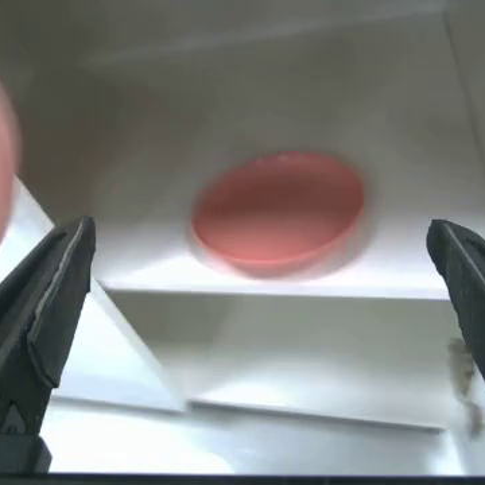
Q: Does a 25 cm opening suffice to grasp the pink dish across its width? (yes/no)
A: Yes.
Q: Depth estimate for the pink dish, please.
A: 44.2 cm.
